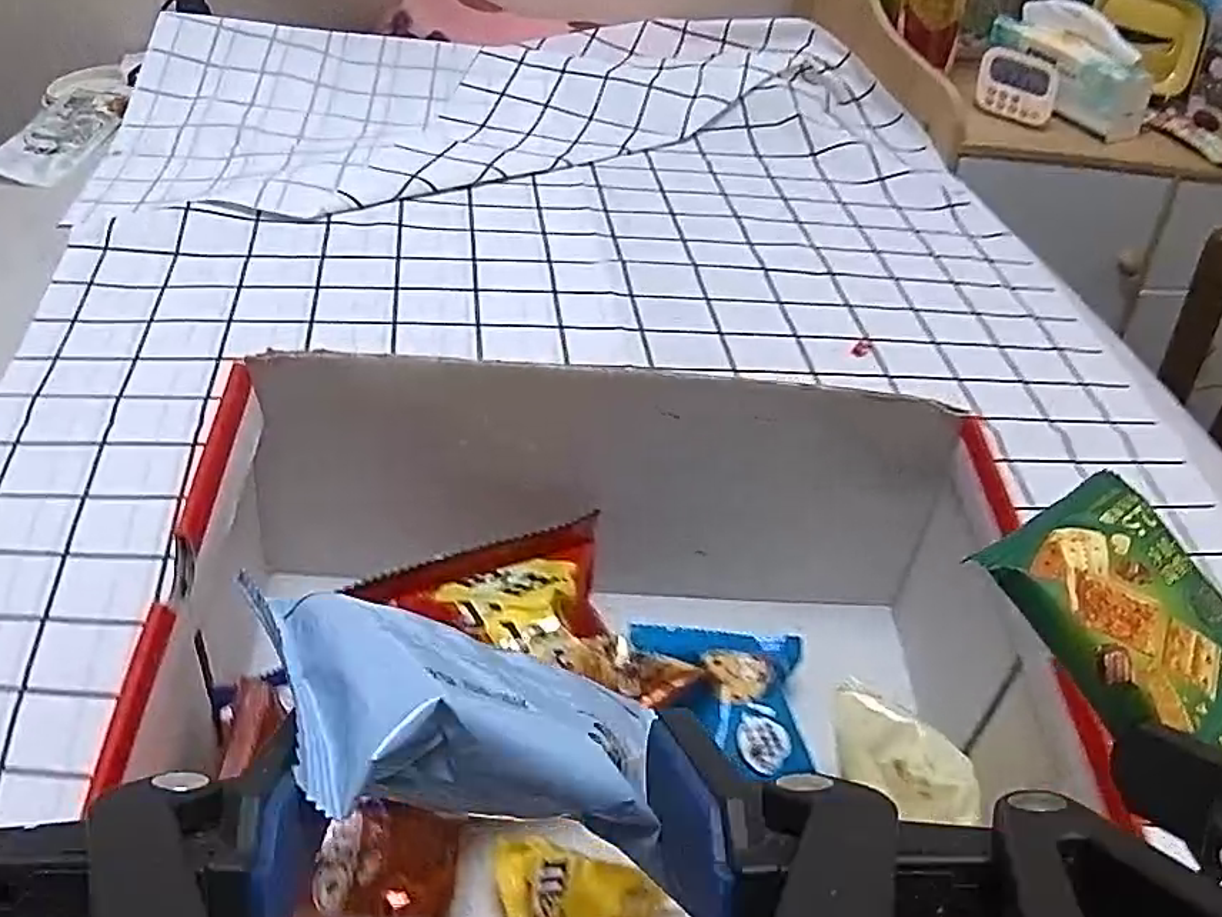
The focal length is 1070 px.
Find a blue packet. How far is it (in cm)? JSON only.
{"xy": [411, 712], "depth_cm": 13.2}
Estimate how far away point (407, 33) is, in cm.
94.0
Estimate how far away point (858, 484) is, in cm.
40.7
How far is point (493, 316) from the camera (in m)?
0.614
